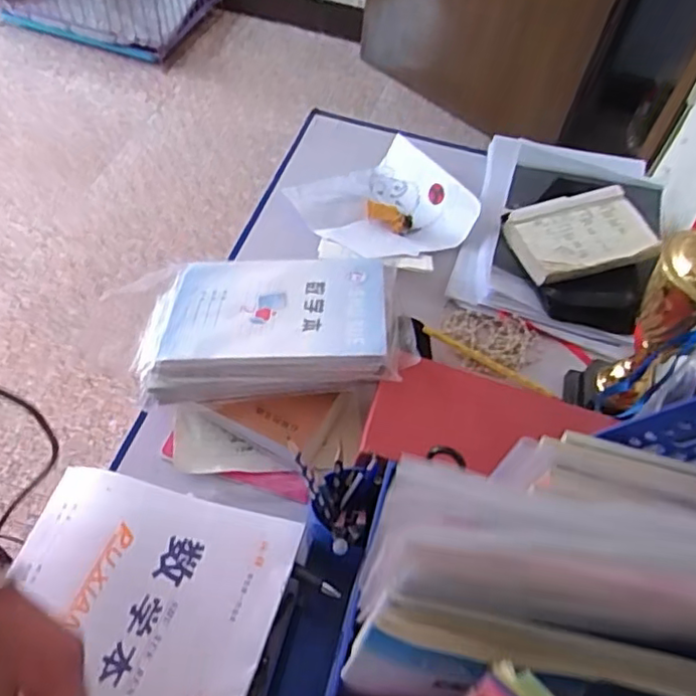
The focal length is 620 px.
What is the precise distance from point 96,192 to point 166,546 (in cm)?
124.9

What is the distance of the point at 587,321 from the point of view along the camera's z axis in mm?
692

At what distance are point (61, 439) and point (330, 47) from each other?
1.437 m

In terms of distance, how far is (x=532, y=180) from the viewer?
85.1 centimetres

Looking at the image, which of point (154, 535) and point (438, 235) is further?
point (438, 235)

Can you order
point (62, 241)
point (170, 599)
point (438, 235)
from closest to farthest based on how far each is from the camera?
point (170, 599), point (438, 235), point (62, 241)

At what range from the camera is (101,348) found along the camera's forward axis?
1.294m

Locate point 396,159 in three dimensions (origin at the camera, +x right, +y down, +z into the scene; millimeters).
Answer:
(66, -256, 843)

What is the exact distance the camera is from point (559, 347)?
694mm

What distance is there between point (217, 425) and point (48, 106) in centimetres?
146.9

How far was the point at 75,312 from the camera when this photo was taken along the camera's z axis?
1.336 meters

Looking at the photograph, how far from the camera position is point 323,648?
49.4 centimetres

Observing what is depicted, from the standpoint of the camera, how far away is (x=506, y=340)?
68.7 centimetres

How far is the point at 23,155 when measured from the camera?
1.569 meters

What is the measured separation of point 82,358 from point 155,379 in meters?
0.808

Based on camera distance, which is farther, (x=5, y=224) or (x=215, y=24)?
(x=215, y=24)

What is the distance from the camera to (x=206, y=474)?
568 millimetres

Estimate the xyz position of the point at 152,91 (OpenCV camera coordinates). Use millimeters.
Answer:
(-548, -720, 1745)

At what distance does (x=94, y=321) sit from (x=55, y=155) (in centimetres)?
55.2

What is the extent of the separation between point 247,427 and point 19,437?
32.13 inches

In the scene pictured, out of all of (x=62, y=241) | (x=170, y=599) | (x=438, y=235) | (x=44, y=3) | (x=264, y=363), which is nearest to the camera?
(x=170, y=599)

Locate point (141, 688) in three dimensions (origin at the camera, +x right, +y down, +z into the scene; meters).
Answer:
(-0.148, 0.244, 0.448)

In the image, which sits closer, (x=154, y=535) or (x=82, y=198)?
(x=154, y=535)
